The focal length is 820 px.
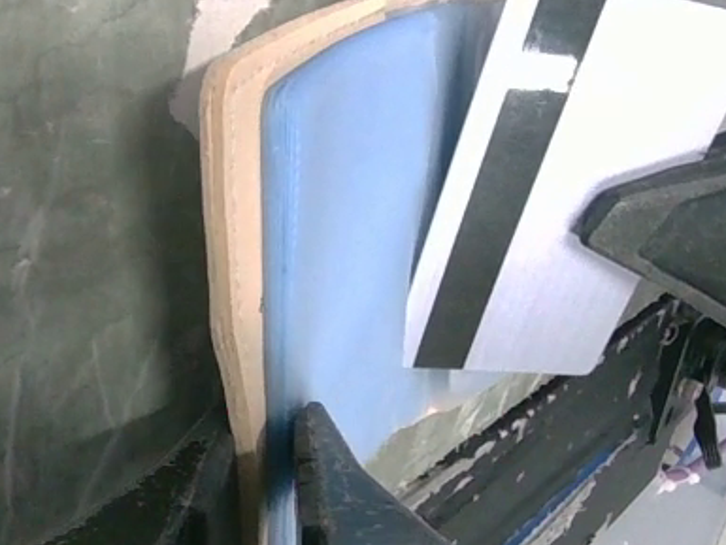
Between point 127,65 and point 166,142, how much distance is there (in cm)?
1.3

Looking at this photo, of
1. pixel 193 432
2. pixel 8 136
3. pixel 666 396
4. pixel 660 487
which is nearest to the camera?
pixel 8 136

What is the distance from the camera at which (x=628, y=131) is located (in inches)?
6.65

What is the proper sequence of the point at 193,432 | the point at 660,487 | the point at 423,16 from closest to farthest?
1. the point at 193,432
2. the point at 423,16
3. the point at 660,487

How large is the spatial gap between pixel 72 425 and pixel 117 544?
1.90 inches

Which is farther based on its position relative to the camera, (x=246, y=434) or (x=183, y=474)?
(x=246, y=434)

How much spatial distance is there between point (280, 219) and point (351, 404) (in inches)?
2.23

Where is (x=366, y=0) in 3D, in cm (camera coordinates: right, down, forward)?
(0.0, -4.6, 14.0)

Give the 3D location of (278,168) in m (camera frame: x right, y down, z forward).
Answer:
(-0.013, -0.015, 0.121)

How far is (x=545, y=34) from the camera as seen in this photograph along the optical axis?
15.5cm

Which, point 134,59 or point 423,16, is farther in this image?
point 423,16

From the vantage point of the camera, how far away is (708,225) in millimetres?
176

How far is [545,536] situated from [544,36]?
0.738ft

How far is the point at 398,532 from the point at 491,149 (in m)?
0.097

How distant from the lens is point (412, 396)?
0.642 feet

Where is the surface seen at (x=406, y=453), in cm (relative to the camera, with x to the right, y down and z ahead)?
(1.1, 4.8, 21.4)

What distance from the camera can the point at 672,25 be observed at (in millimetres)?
159

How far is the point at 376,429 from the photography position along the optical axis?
0.604 ft

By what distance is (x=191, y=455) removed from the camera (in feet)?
0.357

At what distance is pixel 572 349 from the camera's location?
198mm

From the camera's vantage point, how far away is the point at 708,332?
39.6cm

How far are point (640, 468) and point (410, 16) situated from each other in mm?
328

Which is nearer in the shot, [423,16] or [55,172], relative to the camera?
[55,172]
